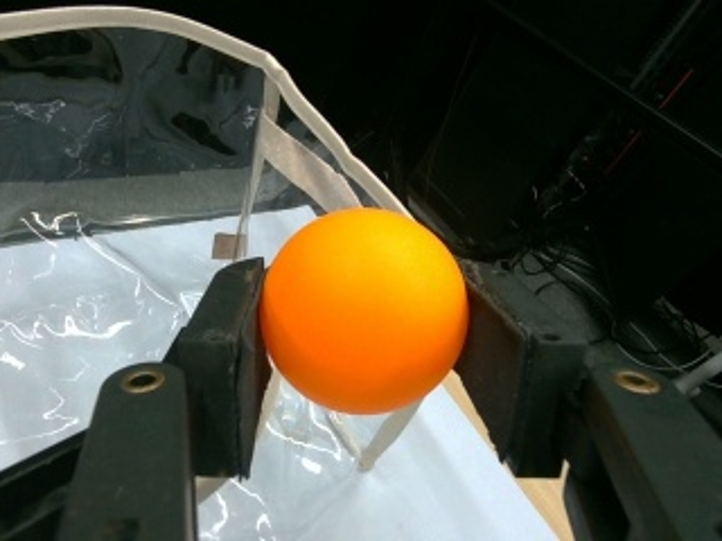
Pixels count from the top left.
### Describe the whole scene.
Two black gripper jaws hold a smooth orange ball in the middle of the view. Behind it is a clear plastic bag or container with pale fabric edging, over a white surface. The background on the right is dark, with some cables visible.

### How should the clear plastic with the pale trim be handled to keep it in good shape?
Gently, without snagging or creasing it.

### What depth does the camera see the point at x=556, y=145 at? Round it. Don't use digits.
one hundred forty-three centimetres

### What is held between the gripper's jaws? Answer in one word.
Ball

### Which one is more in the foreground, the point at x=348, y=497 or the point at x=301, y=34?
the point at x=348, y=497

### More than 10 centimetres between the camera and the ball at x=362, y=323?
nope

